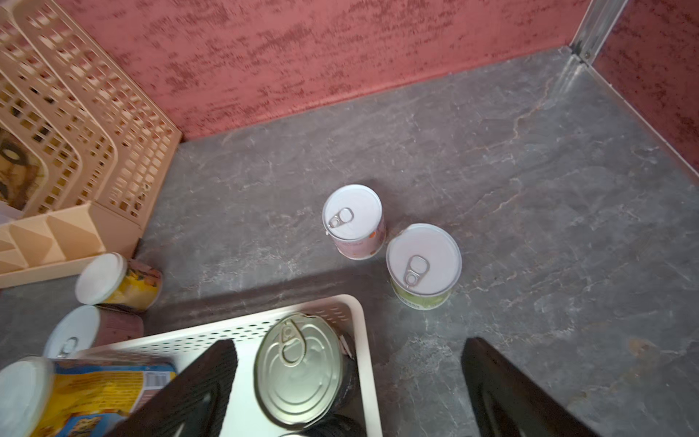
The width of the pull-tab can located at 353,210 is 0.07 meters.
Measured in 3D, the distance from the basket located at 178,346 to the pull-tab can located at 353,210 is 0.25 meters.
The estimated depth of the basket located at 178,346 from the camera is 0.29 meters.
